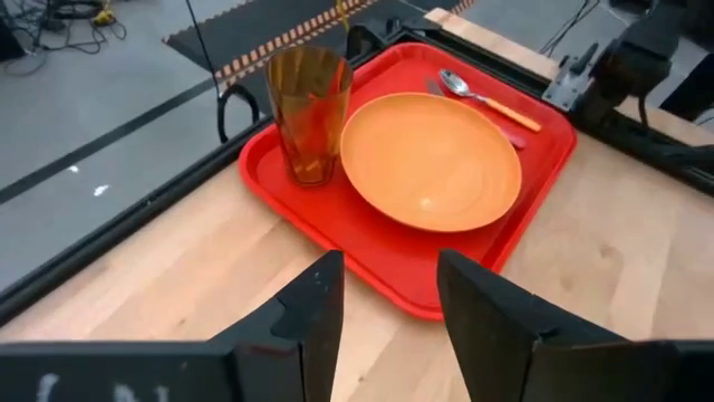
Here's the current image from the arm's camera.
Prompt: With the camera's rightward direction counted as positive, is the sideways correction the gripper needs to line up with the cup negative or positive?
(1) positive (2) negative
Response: 2

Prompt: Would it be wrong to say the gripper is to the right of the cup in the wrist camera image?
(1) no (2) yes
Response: 1

